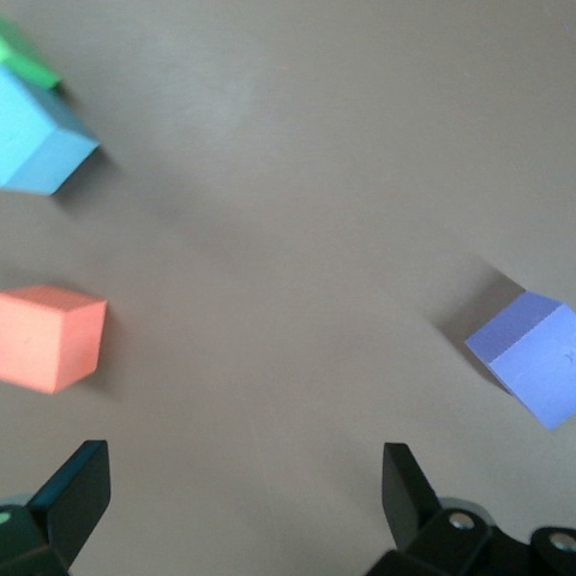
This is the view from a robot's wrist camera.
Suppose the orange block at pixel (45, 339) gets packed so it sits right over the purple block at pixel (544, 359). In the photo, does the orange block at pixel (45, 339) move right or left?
right
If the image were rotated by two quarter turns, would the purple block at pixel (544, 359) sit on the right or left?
left
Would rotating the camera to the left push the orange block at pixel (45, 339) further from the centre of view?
no
